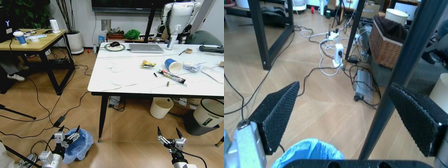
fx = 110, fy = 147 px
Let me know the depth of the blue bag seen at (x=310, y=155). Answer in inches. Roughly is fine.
16 inches
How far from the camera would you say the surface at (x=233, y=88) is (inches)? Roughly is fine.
32 inches
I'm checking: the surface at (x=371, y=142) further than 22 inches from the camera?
No
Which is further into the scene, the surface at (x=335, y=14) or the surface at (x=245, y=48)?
The surface at (x=335, y=14)
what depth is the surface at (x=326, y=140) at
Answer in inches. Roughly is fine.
27 inches
